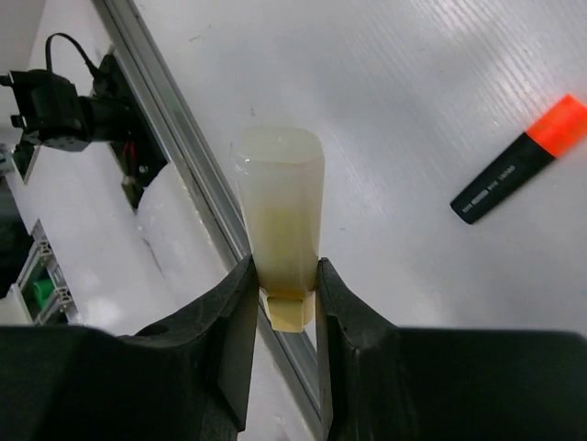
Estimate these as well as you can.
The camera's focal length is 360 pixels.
what is distance of the spot at pixel (292, 378) to the camera
Measure in cm. Round it. Say it as you would aloud. Answer: Forty-three centimetres
Say the depth of the spot at pixel (503, 300). Measure in cm. Round it. Say it as you would aloud. Answer: Twenty-eight centimetres
Please tell me whether the spot at pixel (209, 412) or the spot at pixel (478, 157) is farther from the camera. Answer: The spot at pixel (478, 157)
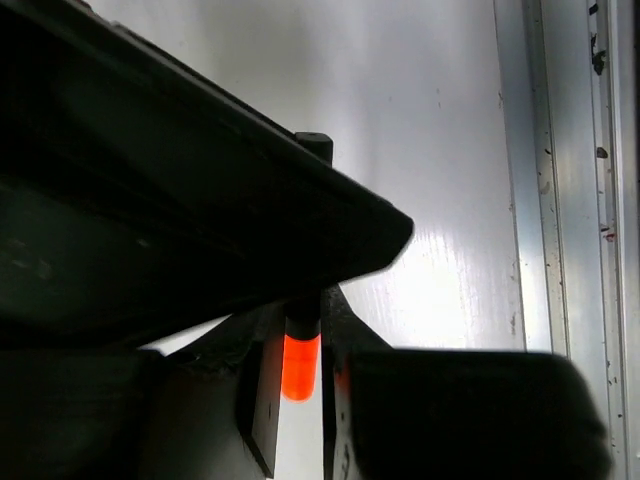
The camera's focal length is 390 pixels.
what is distance of the spot at pixel (285, 91) to the camera
Measure in cm. Round it. Say it as you would aloud. Answer: Twenty-five centimetres
Say the depth of the spot at pixel (254, 339). Measure in cm. Round it. Say it as you would aloud. Answer: Nine centimetres
Please tell me whether the spot at pixel (204, 139) or the spot at pixel (481, 258) is farther from the camera. Answer: The spot at pixel (481, 258)
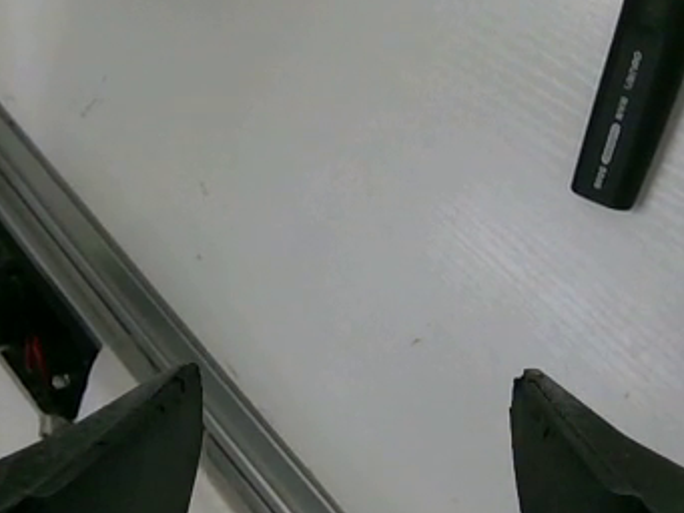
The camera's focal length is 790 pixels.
what is distance of the spot at pixel (462, 373) to the camera
Measure in cm. Round it. Say it as you would aloud. Answer: Thirty-four centimetres
Say the depth of the spot at pixel (213, 491). Measure in cm. Round it. Say it as you would aloud. Answer: Forty-seven centimetres
Please tell me whether the spot at pixel (155, 167) or the spot at pixel (257, 101) is farther from the camera. Answer: The spot at pixel (155, 167)
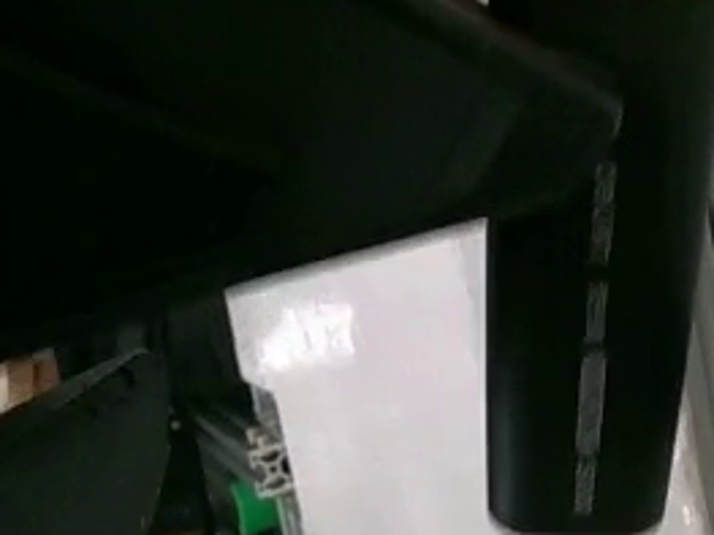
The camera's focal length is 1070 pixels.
what is distance of the spot at pixel (335, 419) to the camera
Measure in cm. Round it. Say it as you would aloud. Answer: Sixty-six centimetres
Say the depth of the spot at pixel (362, 381). Measure in cm. Round it. Say it as you would aloud. Answer: Sixty centimetres
Please tell me whether the spot at pixel (552, 172) or the spot at pixel (430, 530) is farther from the camera. Answer: The spot at pixel (430, 530)
